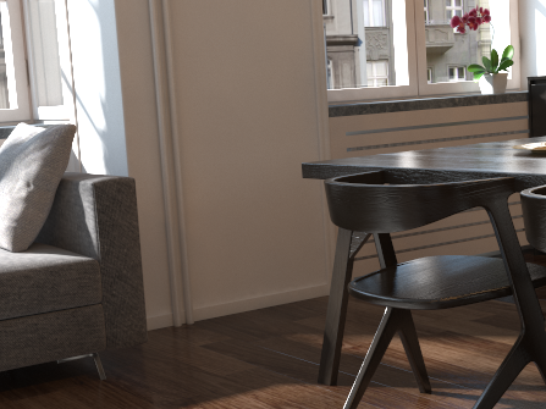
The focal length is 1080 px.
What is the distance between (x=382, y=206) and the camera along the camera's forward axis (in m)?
2.52

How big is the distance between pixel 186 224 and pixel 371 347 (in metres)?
1.47

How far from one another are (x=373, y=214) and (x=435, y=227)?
2.49 metres

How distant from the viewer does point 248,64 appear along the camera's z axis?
441 centimetres

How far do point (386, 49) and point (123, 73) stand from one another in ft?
181

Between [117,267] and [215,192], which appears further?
[215,192]

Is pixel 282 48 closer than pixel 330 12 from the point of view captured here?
Yes

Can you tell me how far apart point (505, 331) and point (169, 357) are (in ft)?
3.91

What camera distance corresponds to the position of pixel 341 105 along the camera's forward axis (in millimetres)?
4682

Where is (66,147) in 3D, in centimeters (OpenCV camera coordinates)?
(-68, -19, 361)

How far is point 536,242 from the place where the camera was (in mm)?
2139

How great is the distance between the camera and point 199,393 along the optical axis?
130 inches

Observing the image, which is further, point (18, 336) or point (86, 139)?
point (86, 139)

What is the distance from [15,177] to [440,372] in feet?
5.04

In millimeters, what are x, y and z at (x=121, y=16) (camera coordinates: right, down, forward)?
(-566, -706, 4100)

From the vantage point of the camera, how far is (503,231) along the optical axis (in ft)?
8.31

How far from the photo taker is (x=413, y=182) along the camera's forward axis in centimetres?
285

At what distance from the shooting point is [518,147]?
3.18 meters

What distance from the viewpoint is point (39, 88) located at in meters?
17.2

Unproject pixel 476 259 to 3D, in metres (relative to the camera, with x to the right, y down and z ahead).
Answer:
(0.56, 0.15, 2.93)

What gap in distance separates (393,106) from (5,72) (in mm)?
50046

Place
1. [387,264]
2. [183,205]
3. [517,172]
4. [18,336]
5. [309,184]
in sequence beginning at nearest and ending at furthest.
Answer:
[517,172]
[387,264]
[18,336]
[183,205]
[309,184]

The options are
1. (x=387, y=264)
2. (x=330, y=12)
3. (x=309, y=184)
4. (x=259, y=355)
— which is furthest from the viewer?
(x=330, y=12)
